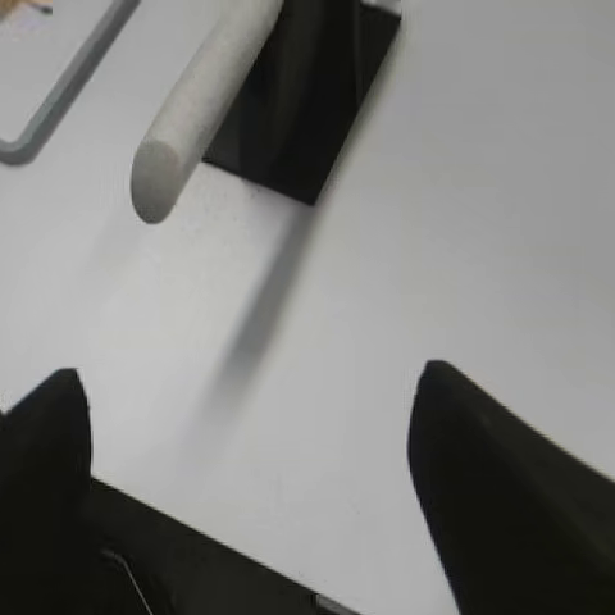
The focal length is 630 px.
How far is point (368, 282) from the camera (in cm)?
35.8
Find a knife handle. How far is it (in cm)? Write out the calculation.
Position in the image: (195, 122)
Edges: (173, 87), (224, 117)
Size in the image = sqrt((224 - 173)^2 + (117 - 87)^2) = 59 px
Actual size: about 2.1 cm
Depth = focal length * actual size / size in the image = 630 * 2.1 / 59 = 22.4 cm
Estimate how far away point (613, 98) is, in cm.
41.2
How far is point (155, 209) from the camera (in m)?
0.222
